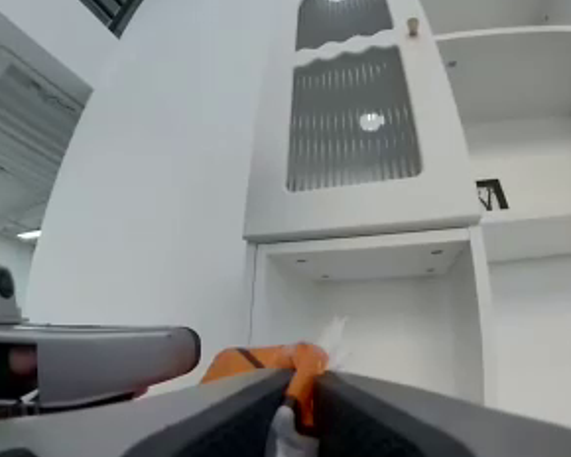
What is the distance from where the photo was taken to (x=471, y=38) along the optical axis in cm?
38.1

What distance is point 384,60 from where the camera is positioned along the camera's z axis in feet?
1.337

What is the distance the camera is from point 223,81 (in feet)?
3.152

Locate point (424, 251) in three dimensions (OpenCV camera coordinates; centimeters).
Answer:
(17.5, 3.0, 35.1)

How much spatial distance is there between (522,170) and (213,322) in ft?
2.458

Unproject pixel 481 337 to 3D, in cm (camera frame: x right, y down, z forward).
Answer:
(20.6, 11.9, 26.7)

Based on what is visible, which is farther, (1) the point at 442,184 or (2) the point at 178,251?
(2) the point at 178,251

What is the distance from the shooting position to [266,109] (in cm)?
46.4

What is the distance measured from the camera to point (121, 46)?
5.396 ft

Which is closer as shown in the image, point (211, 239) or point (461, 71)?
point (461, 71)

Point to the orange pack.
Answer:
(266, 363)

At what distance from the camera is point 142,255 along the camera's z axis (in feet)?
2.728

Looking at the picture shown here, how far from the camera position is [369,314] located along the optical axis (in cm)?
51.6

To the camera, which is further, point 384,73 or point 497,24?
point 497,24

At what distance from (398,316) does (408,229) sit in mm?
235

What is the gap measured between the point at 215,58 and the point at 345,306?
3.378ft

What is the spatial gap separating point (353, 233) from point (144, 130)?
1.027 m

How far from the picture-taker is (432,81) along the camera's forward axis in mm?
361
